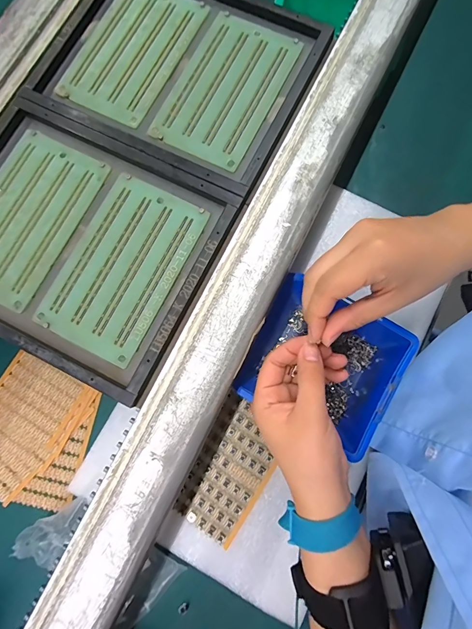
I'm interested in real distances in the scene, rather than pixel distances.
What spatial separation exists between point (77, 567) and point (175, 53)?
0.408 m

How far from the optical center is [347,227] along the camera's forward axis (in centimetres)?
36.3

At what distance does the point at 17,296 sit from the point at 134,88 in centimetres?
20.5

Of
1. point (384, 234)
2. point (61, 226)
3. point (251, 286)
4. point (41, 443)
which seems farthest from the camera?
point (41, 443)

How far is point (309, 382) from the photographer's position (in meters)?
0.218

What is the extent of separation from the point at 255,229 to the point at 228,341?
8.9 cm

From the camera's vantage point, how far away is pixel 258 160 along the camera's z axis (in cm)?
27.0

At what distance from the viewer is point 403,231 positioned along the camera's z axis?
0.198m

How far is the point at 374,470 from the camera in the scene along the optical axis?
310mm

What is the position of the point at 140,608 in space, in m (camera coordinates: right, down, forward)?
(-0.088, 0.273, 0.329)

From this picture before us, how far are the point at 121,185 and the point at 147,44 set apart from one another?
14.0 centimetres

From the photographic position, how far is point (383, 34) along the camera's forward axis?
0.276 m

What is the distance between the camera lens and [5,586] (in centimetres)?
38.5

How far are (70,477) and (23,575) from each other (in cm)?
15.7

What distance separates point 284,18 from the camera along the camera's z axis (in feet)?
0.950

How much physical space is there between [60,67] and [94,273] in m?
0.194

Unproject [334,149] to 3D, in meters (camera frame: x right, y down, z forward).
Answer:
(0.080, -0.135, 0.267)

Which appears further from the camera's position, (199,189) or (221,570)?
(221,570)

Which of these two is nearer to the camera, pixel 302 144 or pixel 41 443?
pixel 302 144

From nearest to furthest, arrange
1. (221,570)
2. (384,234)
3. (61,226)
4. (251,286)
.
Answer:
(384,234), (251,286), (61,226), (221,570)

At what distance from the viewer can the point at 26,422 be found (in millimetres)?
361

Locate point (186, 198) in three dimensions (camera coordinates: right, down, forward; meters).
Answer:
(-0.040, -0.096, 0.277)

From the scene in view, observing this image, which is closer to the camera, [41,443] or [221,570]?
[221,570]
